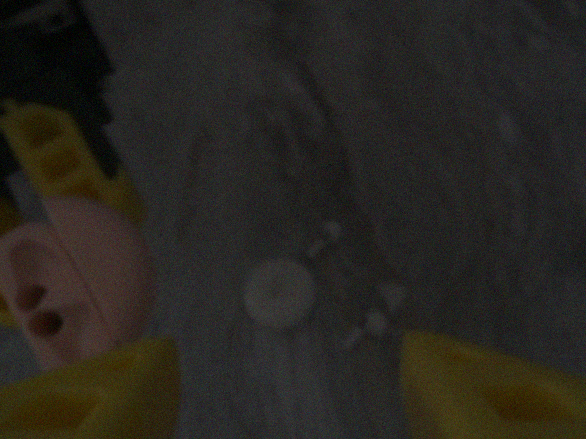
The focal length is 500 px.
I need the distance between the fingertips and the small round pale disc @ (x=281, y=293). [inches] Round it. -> 10
